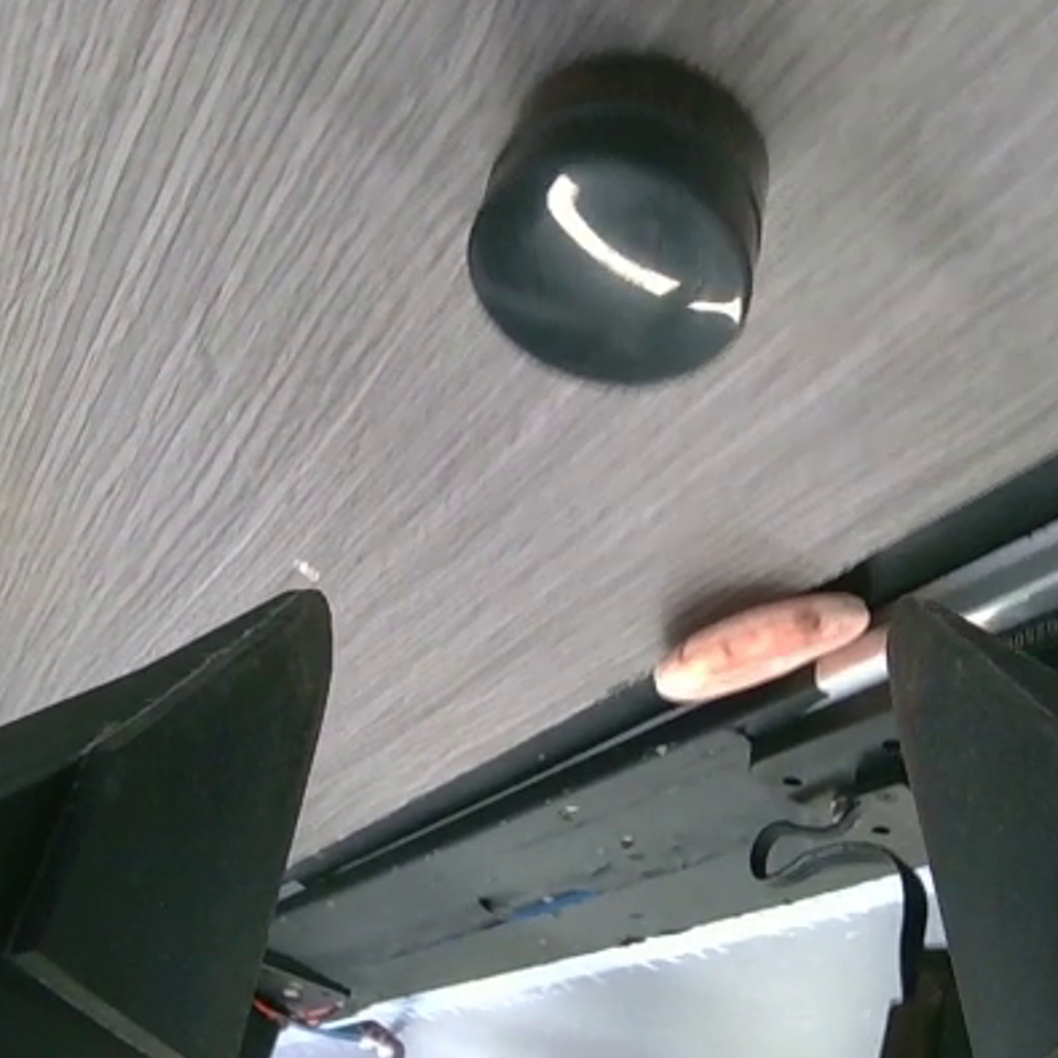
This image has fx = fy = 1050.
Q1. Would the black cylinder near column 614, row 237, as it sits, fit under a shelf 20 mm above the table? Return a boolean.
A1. false

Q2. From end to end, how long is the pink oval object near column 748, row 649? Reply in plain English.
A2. That's around 58 mm.

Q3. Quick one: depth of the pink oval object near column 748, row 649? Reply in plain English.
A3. 263 mm from the camera.

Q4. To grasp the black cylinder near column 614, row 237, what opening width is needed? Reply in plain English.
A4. I'd estimate 41 mm.

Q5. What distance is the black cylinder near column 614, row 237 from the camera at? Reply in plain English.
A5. About 155 mm.

